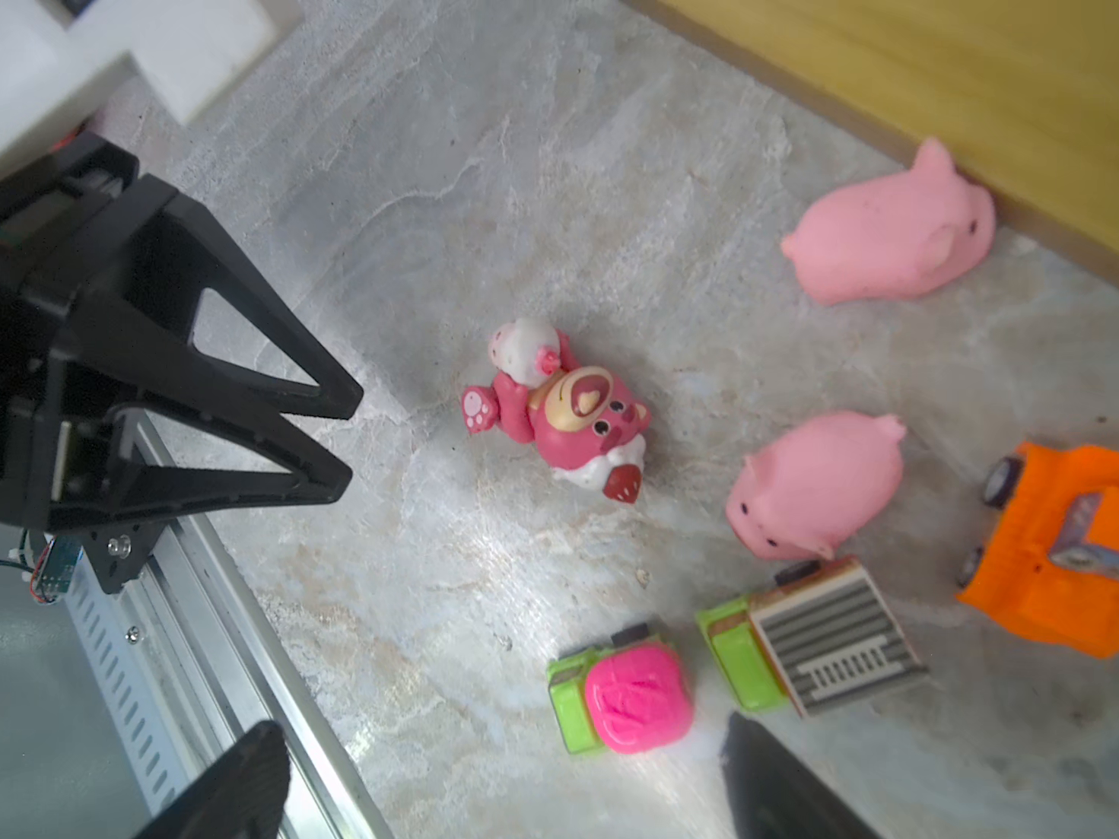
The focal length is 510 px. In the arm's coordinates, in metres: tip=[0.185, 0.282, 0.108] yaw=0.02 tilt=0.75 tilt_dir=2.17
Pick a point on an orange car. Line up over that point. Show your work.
Orange car: pixel (1065, 575)
Going straight down, the gripper lands at: (601, 665)
Offset right in the picture: about 0.106 m
Offset up in the picture: about 0.028 m
Picture right, in the arm's axes = (cos(yaw), sin(yaw)) = (cos(0.02), sin(0.02)) = (1.000, 0.020)
Picture up, in the arm's axes = (-sin(yaw), cos(yaw)) = (-0.020, 1.000)
Move = offset right * picture right + offset up * picture up = 0.106 * (1.000, 0.020) + 0.028 * (-0.020, 1.000) = (0.105, 0.030) m
New position = tip + move = (0.185, 0.282) + (0.105, 0.030) = (0.290, 0.312) m
Distance to move = sqrt(0.105^2 + 0.030^2) = 0.109 m
Lined up before moving (within 0.02 m)? 0.109 >= 0.02, so no
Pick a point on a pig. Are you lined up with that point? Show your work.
Pig: pixel (898, 233)
Going straight down, the gripper lands at: (601, 665)
Offset right in the picture: about 0.082 m
Offset up in the picture: about 0.108 m
Picture right, in the arm's axes = (cos(yaw), sin(yaw)) = (cos(0.02), sin(0.02)) = (1.000, 0.020)
Picture up, in the arm's axes = (-sin(yaw), cos(yaw)) = (-0.020, 1.000)
Move = offset right * picture right + offset up * picture up = 0.082 * (1.000, 0.020) + 0.108 * (-0.020, 1.000) = (0.080, 0.110) m
New position = tip + move = (0.185, 0.282) + (0.080, 0.110) = (0.265, 0.392) m
Distance to move = sqrt(0.080^2 + 0.110^2) = 0.136 m
Lined up (within 0.02 m)? 0.136 >= 0.02, so no
